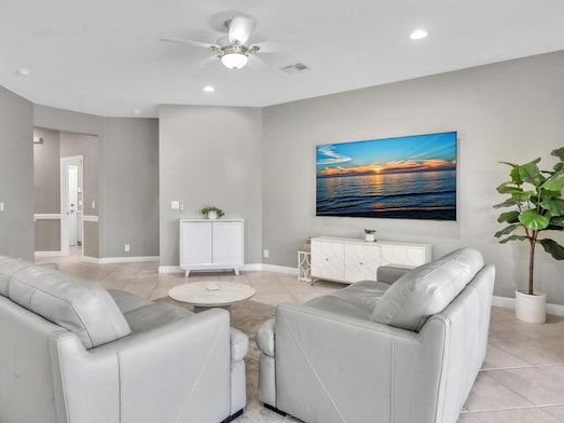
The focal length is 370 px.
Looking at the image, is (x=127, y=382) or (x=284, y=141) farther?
(x=284, y=141)

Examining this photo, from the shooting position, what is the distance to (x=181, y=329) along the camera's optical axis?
1.55m

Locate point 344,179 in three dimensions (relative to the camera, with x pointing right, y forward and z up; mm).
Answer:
(852, 5116, 436)

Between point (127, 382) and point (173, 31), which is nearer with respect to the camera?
point (127, 382)

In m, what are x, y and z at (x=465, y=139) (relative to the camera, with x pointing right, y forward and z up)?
(2.07, 4.30, 0.81)

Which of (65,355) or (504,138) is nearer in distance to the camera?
(65,355)

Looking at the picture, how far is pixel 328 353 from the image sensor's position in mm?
1717

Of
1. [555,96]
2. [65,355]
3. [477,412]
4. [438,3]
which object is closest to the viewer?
[65,355]

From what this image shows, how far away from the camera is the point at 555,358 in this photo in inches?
110

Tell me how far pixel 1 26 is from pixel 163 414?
339 cm

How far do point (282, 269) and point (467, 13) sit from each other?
3936mm

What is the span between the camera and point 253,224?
19.2 ft

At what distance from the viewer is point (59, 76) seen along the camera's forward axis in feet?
13.8

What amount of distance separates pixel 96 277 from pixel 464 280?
5112 mm

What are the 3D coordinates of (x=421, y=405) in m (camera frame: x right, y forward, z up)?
(0.54, 1.45, -0.75)

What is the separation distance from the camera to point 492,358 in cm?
277

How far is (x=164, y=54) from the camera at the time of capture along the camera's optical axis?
3.66 meters

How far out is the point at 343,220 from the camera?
17.0 ft

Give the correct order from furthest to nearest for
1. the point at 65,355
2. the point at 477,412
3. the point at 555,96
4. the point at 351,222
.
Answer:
the point at 351,222 → the point at 555,96 → the point at 477,412 → the point at 65,355

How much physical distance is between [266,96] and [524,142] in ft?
10.3

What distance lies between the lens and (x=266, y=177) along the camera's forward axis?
5808mm

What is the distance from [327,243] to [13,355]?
3.80 m

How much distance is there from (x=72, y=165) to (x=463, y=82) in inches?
277
